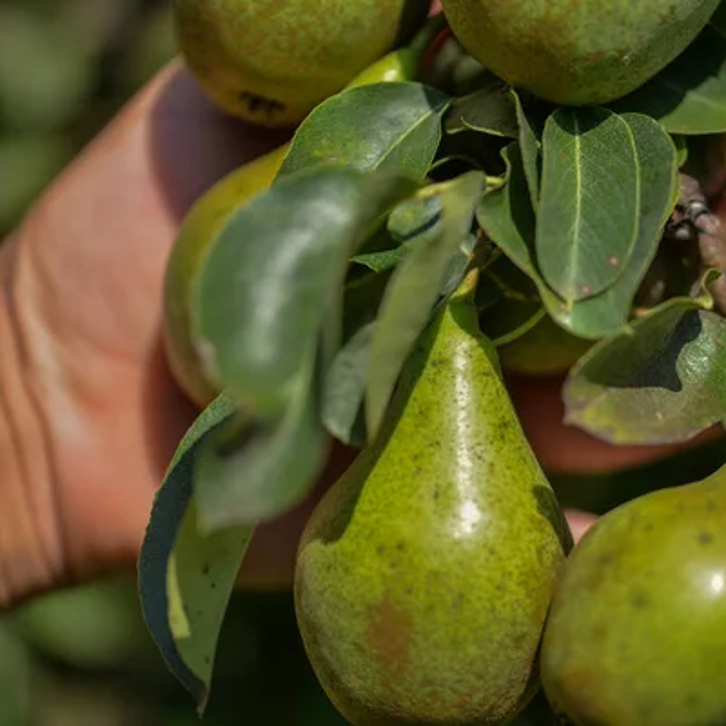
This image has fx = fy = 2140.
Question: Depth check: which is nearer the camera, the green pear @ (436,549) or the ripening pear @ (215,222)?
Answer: the green pear

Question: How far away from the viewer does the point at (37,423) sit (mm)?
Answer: 718 mm

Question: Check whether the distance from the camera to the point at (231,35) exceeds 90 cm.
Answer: no

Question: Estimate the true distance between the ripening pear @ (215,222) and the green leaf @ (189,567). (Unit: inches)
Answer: 5.4 in

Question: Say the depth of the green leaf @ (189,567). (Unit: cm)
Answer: 46.0 cm

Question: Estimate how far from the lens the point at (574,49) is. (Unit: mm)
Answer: 491 mm

